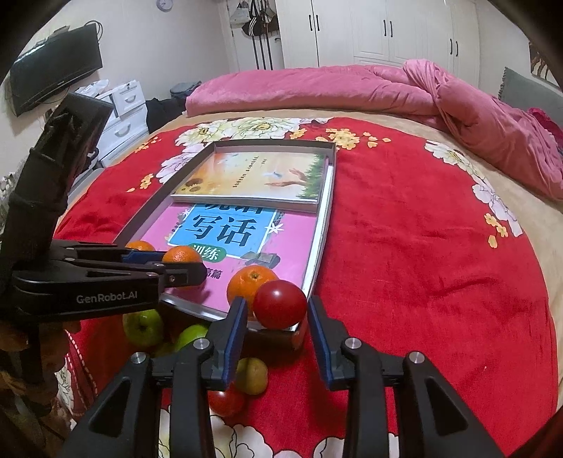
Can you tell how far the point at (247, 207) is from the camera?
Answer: roughly 0.255 m
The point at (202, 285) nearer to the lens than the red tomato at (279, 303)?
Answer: no
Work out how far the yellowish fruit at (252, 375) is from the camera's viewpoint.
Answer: roughly 0.125 m
